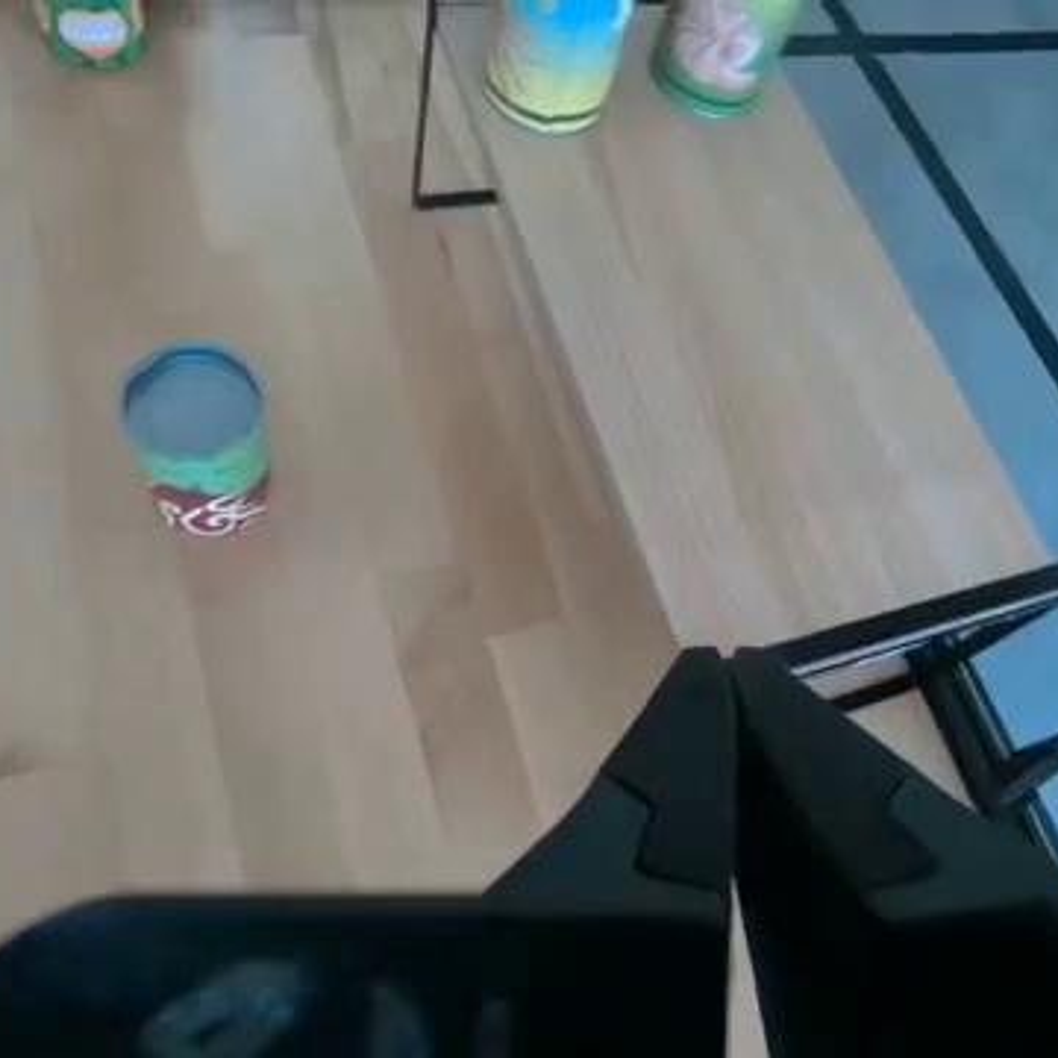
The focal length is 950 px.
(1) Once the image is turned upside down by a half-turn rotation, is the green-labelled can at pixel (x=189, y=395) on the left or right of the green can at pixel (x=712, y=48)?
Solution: right
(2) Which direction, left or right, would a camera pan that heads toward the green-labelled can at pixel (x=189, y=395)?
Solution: left
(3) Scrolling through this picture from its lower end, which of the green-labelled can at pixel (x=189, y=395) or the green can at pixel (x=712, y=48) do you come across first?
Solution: the green-labelled can
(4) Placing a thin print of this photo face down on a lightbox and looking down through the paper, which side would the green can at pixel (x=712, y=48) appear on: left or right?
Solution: left
